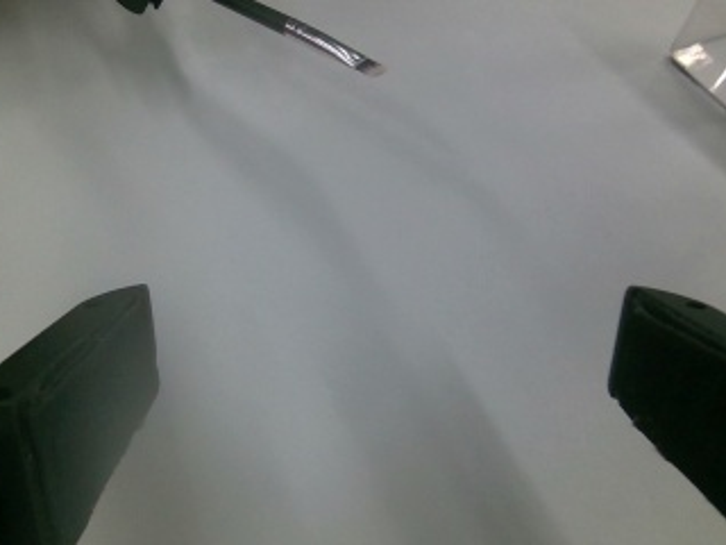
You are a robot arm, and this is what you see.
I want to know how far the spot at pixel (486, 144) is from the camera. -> 0.203 m
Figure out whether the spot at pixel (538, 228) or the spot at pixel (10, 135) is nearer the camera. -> the spot at pixel (538, 228)
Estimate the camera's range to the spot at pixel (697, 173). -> 0.192 m
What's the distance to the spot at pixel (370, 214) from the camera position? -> 0.188 m
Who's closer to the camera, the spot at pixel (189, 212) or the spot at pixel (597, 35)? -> the spot at pixel (189, 212)
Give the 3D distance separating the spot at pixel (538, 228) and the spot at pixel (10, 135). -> 0.232 m
